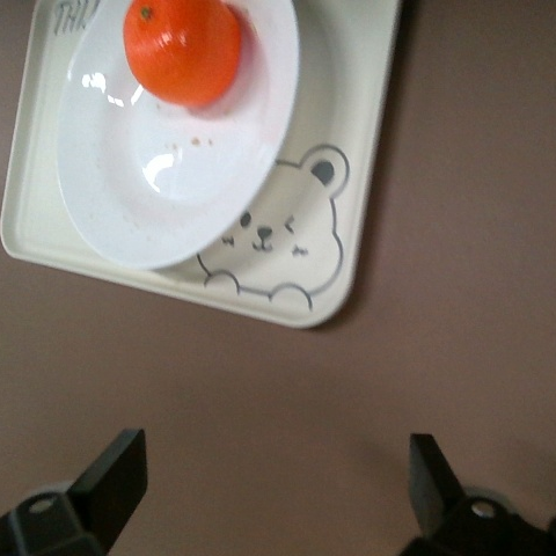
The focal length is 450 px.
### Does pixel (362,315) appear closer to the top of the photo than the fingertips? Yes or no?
yes

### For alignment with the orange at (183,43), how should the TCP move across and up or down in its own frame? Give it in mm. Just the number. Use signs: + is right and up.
-65, 189

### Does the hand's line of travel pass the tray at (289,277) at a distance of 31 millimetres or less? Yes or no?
no

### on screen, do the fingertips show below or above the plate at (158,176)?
below

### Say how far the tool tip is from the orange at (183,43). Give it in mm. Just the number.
238

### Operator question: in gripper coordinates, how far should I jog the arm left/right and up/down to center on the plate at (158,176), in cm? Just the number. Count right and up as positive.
-10.6, 11.8

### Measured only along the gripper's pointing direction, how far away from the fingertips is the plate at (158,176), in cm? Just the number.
20.0

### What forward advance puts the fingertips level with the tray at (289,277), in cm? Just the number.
12.5

